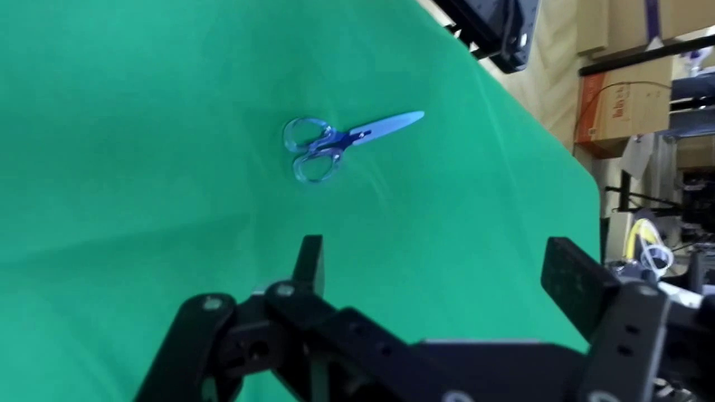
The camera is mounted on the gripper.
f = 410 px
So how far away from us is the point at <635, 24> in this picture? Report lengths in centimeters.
234.5
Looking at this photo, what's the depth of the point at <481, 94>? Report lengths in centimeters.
54.8
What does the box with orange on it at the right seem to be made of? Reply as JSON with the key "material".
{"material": "cardboard"}
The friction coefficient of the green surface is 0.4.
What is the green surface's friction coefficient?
0.4
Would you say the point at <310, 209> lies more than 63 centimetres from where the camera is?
no
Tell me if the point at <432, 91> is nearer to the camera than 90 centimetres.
yes
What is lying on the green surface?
A pair of scissors
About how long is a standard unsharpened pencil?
About 19 cm
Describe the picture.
A pair of scissors with clear bluish handles lies on a green surface, with black gripper jaws in the foreground and boxes and cables in the background at the right.
